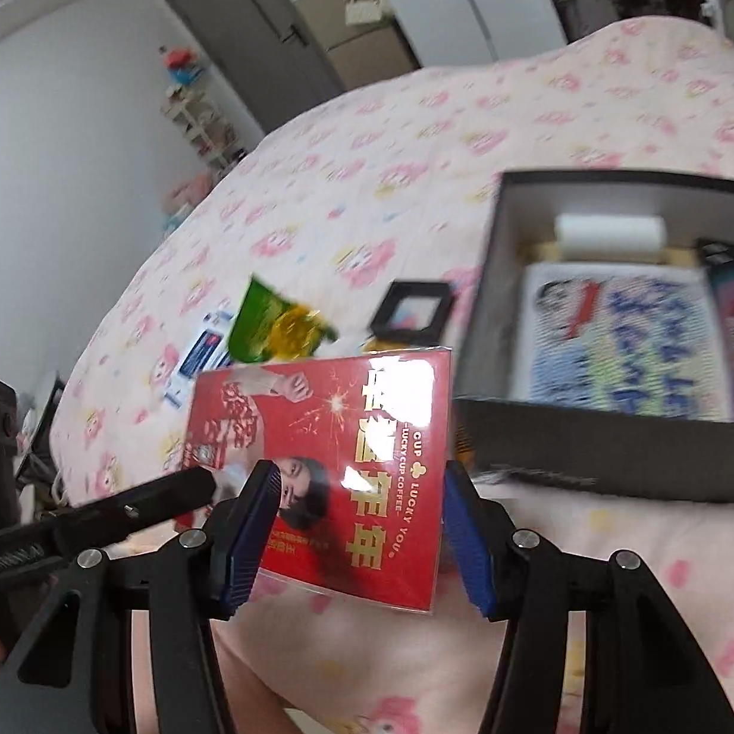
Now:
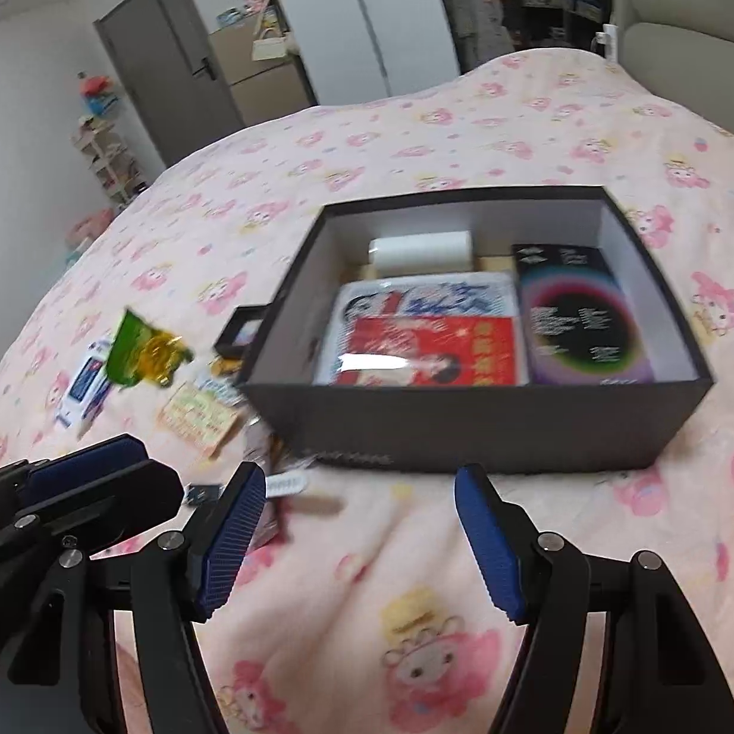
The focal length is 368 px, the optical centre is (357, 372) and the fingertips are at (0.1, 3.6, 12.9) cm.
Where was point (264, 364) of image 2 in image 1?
[472, 364]
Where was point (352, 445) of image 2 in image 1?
[559, 465]
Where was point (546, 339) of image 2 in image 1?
out of view
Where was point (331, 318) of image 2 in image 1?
[521, 305]
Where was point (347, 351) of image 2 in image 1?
[548, 348]
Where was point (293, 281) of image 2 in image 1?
[489, 260]
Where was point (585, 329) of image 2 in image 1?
out of view
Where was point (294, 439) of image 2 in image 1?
[487, 451]
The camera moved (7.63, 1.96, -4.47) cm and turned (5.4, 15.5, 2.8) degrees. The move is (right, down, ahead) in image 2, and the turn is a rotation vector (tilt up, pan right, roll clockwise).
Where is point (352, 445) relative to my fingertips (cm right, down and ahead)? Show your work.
Match in image 1: (559, 465)
Lens distortion: too large to triangulate
Estimated depth ~ 25.4 cm
Right of the camera = (x - centre x) * depth / focal length = (352 - 357) * 25.4 / 368 = -0.3 cm
Down from the camera = (y - centre y) * depth / focal length = (445 - 372) * 25.4 / 368 = 5.0 cm
From the fingertips = (right, down, depth) - fingertips = (-0.3, 5.0, 25.4) - (0.1, 3.6, 12.9) = (-0.4, 1.4, 12.5) cm
Between the fingers? no
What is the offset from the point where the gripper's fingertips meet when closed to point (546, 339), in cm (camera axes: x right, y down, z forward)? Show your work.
Match in image 1: out of view, so can't triangulate
Estimated depth ~ 26.1 cm
Right of the camera ~ 14.9 cm
Down from the camera ~ -2.6 cm
From the fingertips = (right, down, depth) - fingertips = (14.9, -2.6, 26.1) - (0.1, 3.6, 12.9) = (14.8, -6.2, 13.2) cm
Between the fingers? no
